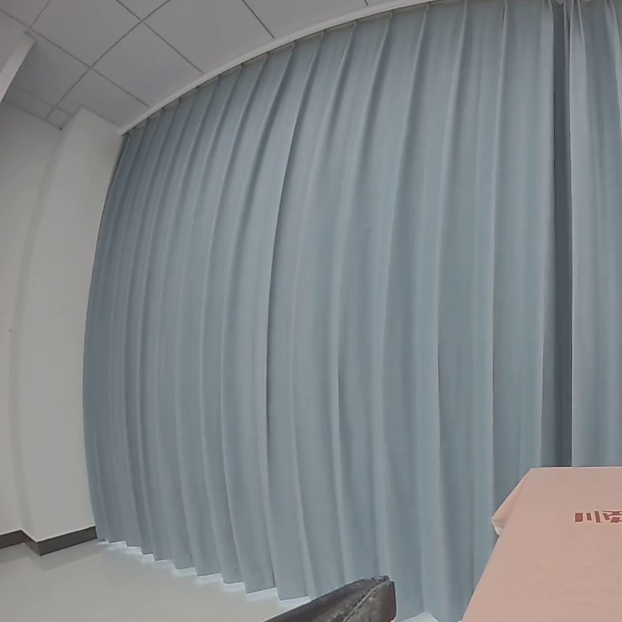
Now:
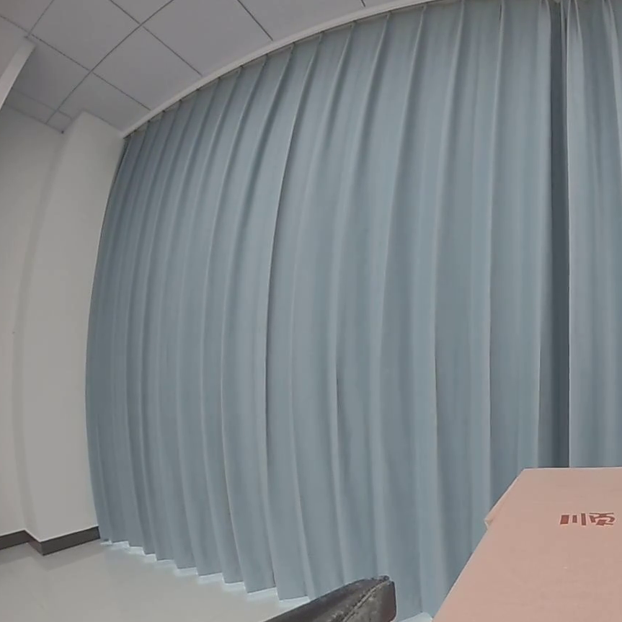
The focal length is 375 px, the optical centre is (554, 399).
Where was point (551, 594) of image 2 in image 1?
[576, 588]
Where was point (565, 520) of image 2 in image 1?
[579, 517]
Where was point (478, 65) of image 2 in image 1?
[482, 66]
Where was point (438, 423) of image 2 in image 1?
[441, 423]
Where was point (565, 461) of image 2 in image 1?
[569, 461]
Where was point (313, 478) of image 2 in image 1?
[314, 478]
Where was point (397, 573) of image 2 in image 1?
[398, 573]
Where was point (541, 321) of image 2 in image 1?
[544, 321]
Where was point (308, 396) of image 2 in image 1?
[310, 396]
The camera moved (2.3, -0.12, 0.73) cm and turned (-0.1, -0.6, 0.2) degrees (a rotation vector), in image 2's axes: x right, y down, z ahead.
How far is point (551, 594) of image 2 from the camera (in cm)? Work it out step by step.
Same point in image 1: (576, 588)
Lens distortion: too large to triangulate
Depth by eye ~ 26.5 cm
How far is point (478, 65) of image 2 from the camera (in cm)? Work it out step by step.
Same point in image 1: (482, 66)
Lens distortion: too large to triangulate
Depth by eye ~ 126.5 cm
